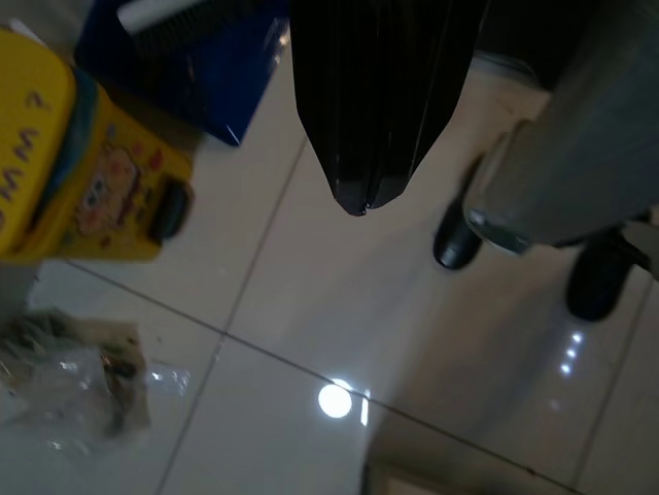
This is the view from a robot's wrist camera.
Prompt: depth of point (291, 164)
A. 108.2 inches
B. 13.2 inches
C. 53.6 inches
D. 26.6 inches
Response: D.

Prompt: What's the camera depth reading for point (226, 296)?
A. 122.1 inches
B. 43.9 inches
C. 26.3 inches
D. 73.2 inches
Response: C.

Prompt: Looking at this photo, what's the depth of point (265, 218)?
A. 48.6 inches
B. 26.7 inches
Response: B.

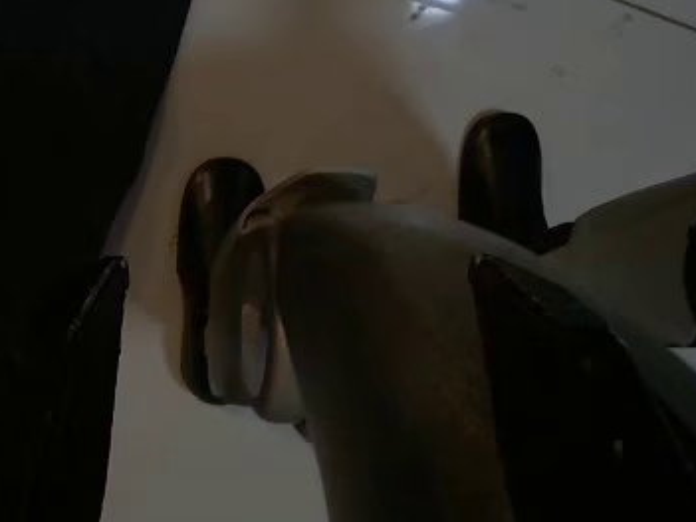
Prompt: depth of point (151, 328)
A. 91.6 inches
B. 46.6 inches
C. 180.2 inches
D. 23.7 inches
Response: D.

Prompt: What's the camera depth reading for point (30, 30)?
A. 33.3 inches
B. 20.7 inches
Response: B.

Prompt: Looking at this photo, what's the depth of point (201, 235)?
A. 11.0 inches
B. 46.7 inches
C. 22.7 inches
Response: C.

